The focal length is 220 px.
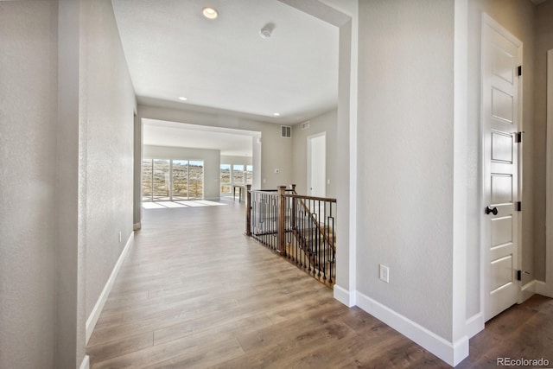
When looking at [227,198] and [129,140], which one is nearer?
[129,140]

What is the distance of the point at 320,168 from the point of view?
671 cm

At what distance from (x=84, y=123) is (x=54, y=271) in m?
0.81

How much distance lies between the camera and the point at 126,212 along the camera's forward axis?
11.3ft

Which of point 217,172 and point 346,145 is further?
point 217,172

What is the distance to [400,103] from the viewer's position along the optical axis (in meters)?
1.64

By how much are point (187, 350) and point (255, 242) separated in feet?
8.61

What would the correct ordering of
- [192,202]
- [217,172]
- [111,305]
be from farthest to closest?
[217,172] → [192,202] → [111,305]

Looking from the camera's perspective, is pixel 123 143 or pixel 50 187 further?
pixel 123 143

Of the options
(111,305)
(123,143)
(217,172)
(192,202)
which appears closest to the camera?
(111,305)

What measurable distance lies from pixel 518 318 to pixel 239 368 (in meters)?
2.22

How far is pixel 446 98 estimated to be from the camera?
4.55 ft

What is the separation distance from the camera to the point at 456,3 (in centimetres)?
136

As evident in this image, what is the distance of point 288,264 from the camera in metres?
3.01

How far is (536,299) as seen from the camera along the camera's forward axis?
2.09 metres

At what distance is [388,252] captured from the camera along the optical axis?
5.67 ft

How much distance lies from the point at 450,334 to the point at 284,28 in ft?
10.1

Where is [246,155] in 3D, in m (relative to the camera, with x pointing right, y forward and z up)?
(-1.92, 14.43, 1.84)

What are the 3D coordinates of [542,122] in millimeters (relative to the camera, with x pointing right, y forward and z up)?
(2542, 2145, 595)

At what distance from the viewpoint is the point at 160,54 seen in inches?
120

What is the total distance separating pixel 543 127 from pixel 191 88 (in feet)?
15.8

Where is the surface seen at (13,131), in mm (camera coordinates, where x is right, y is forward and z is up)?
(-1177, 1003, 236)

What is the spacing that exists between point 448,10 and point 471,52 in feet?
1.17
